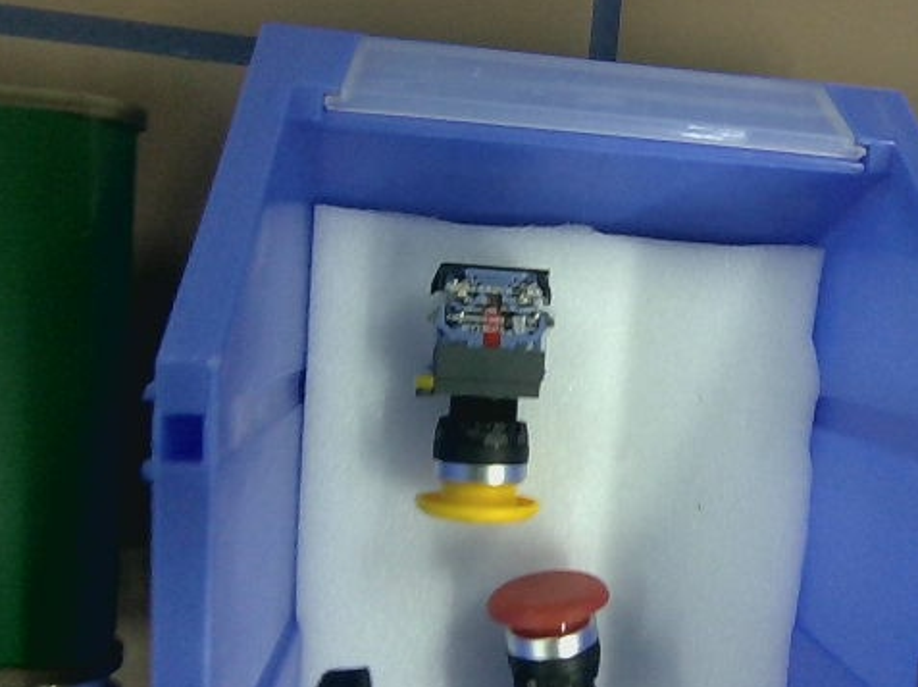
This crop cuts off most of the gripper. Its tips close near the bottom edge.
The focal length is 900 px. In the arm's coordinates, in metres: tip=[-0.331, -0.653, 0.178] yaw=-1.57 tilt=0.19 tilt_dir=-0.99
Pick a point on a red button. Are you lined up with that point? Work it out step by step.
Red button: pixel (541, 605)
Going straight down, the gripper lands at: (542, 527)
Offset right in the picture ≈ -0.004 m
Offset up in the picture ≈ -0.019 m
Picture right, in the arm's axes = (cos(yaw), sin(yaw)) = (cos(-1.57), sin(-1.57)) = (0.001, -1.000)
Picture up, in the arm's axes = (-sin(yaw), cos(yaw)) = (1.000, 0.001)
Move = offset right · picture right + offset up · picture up = -0.004 · (0.001, -1.000) + (-0.019) · (1.000, 0.001) = (-0.019, 0.004) m
New position = tip + move = (-0.331, -0.653) + (-0.019, 0.004) = (-0.350, -0.649) m
Length of the move = √((-0.019)² + 0.004²) = 0.019 m
Lined up (within 0.02 m)? 0.019 < 0.02, so yes
